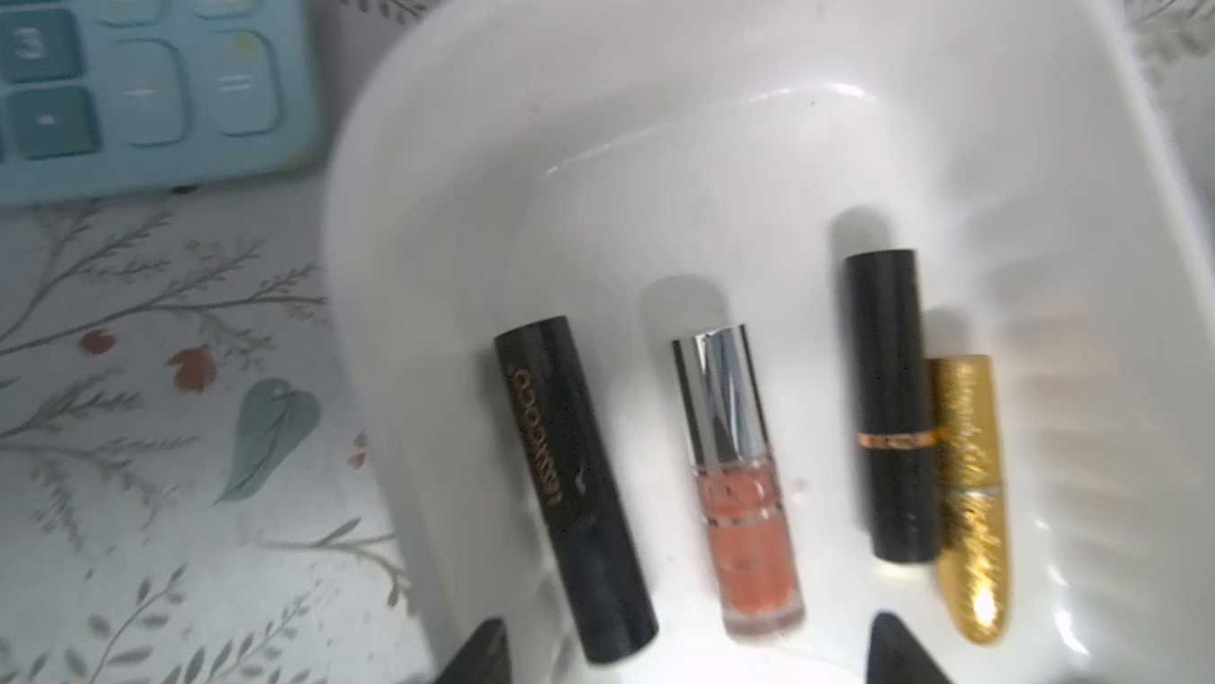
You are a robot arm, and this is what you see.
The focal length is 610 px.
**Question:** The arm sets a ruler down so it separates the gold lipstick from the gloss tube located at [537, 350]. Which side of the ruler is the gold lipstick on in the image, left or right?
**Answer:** right

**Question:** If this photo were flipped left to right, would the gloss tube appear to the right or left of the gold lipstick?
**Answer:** right

